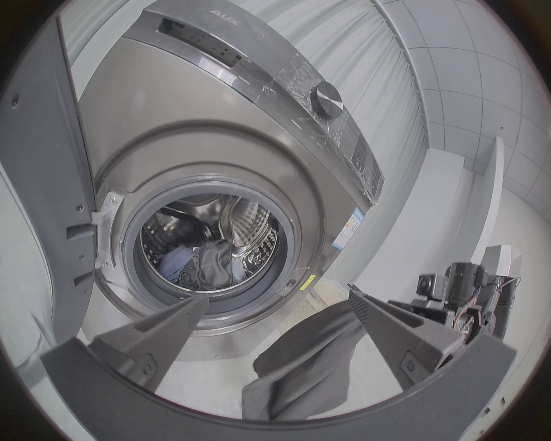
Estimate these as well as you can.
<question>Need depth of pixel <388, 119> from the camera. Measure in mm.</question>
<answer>1004 millimeters</answer>
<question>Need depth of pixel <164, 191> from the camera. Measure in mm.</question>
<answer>160 millimeters</answer>
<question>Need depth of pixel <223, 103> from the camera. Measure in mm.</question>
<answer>143 millimeters</answer>
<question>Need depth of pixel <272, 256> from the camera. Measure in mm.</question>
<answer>373 millimeters</answer>
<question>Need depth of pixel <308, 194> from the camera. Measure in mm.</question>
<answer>264 millimeters</answer>
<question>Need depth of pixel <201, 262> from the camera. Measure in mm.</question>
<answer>376 millimeters</answer>
